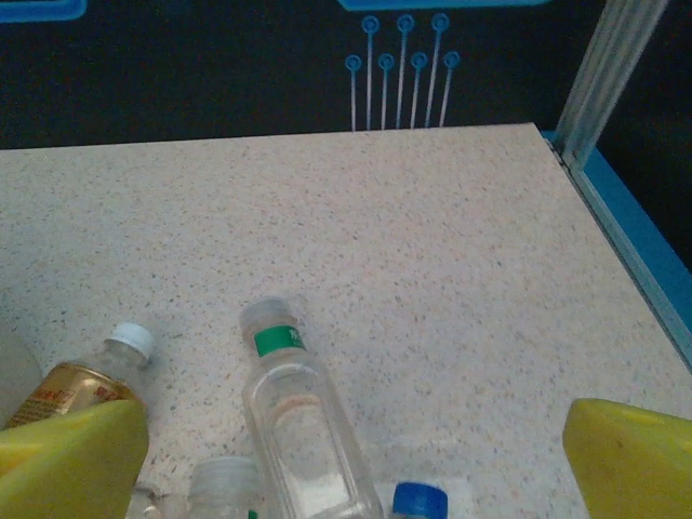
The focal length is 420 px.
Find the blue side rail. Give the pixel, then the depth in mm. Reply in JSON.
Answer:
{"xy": [638, 249], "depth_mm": 415}

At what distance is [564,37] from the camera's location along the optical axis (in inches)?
17.95

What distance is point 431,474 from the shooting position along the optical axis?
27.4 centimetres

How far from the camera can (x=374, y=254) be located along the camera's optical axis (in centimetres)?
39.7

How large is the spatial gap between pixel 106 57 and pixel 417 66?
0.338 meters

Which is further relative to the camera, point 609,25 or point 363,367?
point 609,25

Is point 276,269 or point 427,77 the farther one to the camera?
point 427,77

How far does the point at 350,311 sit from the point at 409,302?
5.1cm

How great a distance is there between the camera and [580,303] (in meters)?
0.358

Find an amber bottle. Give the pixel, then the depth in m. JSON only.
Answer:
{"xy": [76, 389], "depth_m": 0.247}

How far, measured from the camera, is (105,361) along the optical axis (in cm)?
27.2

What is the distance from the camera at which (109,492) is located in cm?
8.0

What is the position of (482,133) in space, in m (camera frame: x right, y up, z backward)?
(0.167, 0.161, -0.522)

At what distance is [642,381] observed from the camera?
1.023ft

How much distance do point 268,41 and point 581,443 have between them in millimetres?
469

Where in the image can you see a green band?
(279, 340)

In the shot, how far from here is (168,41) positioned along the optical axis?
43.9 cm

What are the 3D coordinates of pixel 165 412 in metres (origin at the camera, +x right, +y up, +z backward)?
(-0.131, -0.107, -0.303)

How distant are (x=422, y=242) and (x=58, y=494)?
0.363 metres
